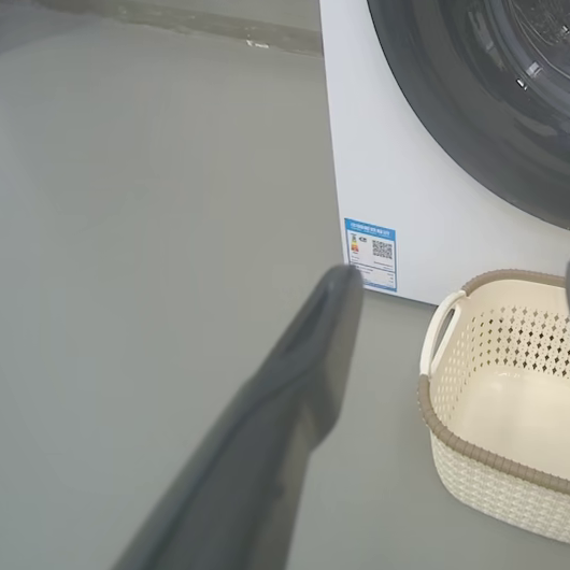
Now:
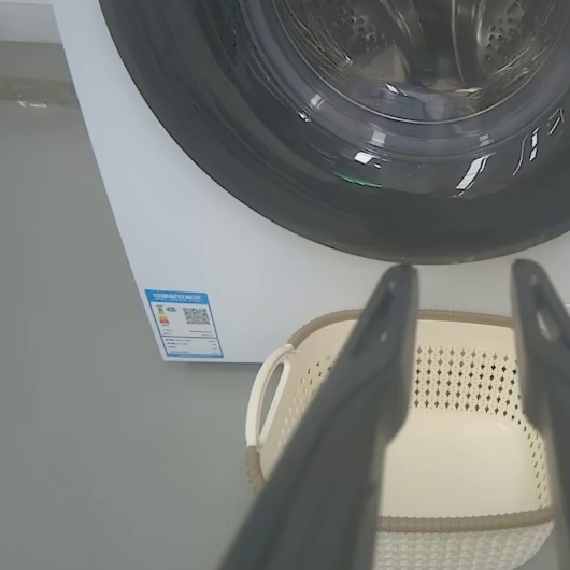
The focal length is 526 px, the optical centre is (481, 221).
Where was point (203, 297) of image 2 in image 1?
[392, 233]
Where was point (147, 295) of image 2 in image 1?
[345, 223]
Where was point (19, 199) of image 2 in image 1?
[241, 124]
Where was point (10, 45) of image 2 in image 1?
out of view
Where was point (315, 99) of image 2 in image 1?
[526, 62]
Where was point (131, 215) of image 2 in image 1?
[346, 150]
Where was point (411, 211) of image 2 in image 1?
out of view
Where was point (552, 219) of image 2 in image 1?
out of view
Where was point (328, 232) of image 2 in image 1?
[517, 192]
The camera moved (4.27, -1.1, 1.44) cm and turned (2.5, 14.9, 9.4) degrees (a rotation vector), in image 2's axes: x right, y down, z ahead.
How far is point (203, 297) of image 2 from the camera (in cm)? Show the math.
In image 1: (392, 233)
Lens distortion: small
Without the rotation = (392, 233) rotated by (-2.5, -14.9, -9.4) degrees = (247, 285)
Disparity in x = 247 - 203 = 44 px
Pixels from centre = 247 - 481 = -234 px
Depth = (focal length * move right - pixels from centre * move ahead) / disparity = (526 * 4.27 - (-234) * 1.44) / 44 = (2246.02 - (-336.96)) / 44 = 2582.98 / 44 = 58.7 cm
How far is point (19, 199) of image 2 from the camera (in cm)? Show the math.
In image 1: (241, 124)
Lens distortion: too large to triangulate
Depth ~ 92.8 cm
